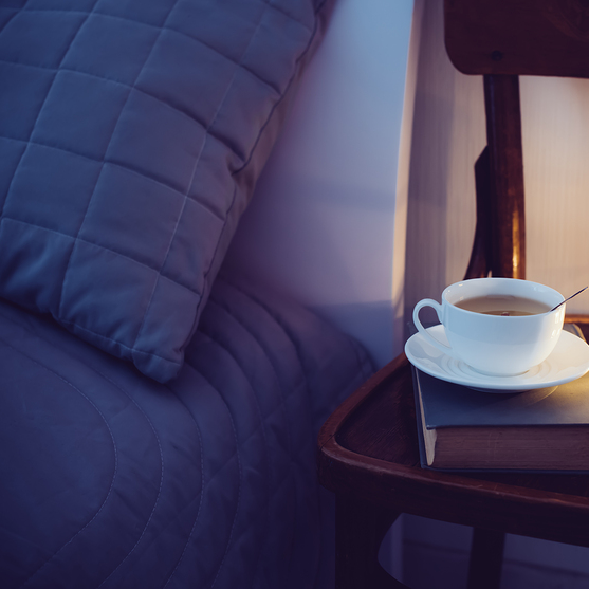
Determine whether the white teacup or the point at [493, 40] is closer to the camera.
the white teacup

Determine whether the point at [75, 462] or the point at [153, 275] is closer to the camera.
the point at [75, 462]

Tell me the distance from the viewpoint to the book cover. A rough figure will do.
51 centimeters

